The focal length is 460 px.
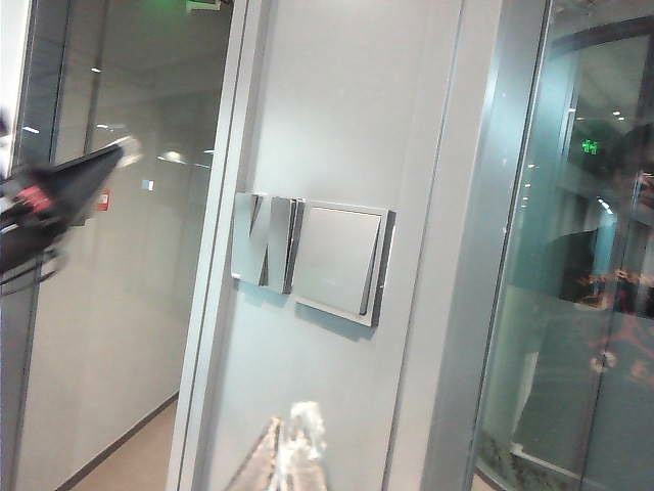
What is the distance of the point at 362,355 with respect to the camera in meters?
0.359

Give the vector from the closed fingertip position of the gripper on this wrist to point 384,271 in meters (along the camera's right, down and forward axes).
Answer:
(0.047, -0.017, 0.246)

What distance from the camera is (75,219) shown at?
40.8 centimetres

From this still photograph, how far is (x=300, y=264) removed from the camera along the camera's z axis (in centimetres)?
40.3

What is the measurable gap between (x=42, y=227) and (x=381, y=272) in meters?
0.285

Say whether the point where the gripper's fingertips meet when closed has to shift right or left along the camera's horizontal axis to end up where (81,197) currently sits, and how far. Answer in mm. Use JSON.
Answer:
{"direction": "left", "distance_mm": 212}

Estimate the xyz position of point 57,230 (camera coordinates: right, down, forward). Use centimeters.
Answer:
(-23.6, -1.1, 40.0)

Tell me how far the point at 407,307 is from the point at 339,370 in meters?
0.087

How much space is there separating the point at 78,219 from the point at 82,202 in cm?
1.6

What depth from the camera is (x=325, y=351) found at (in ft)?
1.267

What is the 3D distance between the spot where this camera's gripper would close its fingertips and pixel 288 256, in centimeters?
31.7

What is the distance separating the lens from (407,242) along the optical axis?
332 mm

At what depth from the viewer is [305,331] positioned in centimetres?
40.3

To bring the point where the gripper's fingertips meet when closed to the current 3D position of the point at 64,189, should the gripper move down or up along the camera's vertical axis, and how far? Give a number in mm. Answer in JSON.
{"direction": "up", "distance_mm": 84}

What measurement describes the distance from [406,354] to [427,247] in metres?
0.078

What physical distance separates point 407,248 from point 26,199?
308 millimetres

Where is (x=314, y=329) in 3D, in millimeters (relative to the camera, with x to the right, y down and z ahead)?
(-16, 73, 395)

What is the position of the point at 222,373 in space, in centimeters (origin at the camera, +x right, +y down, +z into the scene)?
(-11.5, 13.4, 48.2)

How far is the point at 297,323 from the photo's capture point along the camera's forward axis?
0.410m

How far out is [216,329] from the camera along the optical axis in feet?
1.574

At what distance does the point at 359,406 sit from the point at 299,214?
0.166 m

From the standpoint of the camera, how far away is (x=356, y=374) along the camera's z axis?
362 mm
